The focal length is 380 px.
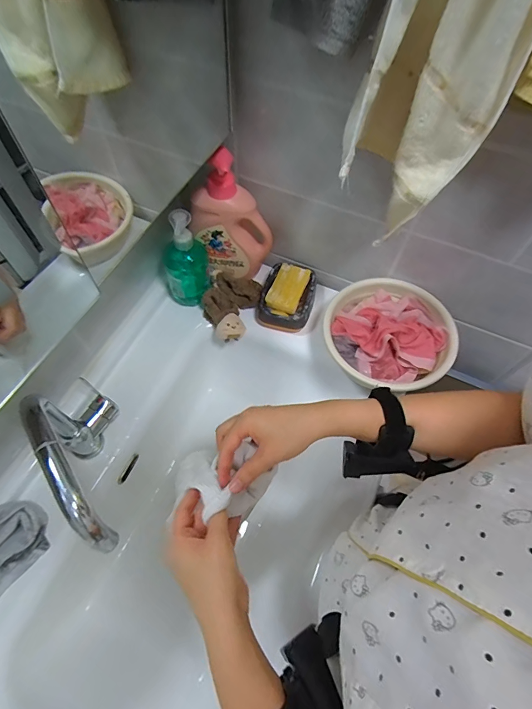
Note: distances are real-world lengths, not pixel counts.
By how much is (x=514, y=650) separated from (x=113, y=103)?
770 mm

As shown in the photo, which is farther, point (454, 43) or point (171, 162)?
point (171, 162)

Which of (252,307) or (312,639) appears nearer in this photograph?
(312,639)

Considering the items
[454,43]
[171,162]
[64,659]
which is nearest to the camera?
[454,43]

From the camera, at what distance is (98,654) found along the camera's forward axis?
52.9 centimetres

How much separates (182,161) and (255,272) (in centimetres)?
22.5

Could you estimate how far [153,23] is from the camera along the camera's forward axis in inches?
18.70

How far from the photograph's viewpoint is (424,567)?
26.7cm

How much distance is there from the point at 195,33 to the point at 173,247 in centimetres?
27.4

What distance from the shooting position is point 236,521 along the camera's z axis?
1.261 ft

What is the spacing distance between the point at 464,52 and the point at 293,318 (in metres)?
0.41

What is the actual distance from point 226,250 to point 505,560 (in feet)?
1.87

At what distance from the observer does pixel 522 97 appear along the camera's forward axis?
0.35m

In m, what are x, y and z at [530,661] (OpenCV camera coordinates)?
(0.133, 0.155, 0.189)

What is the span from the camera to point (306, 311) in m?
0.66

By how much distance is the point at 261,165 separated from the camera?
0.58m

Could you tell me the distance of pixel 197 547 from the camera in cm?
33.8

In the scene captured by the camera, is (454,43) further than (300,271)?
No

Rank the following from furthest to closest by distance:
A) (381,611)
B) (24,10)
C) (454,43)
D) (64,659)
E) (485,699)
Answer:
(64,659) > (24,10) > (454,43) > (381,611) > (485,699)

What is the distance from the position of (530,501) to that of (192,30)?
60.2cm

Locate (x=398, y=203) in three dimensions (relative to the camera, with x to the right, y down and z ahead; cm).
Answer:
(15.1, -17.3, 43.0)

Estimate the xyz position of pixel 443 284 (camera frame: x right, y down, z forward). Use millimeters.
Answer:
(295, -117, 628)

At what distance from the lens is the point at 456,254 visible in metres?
0.57
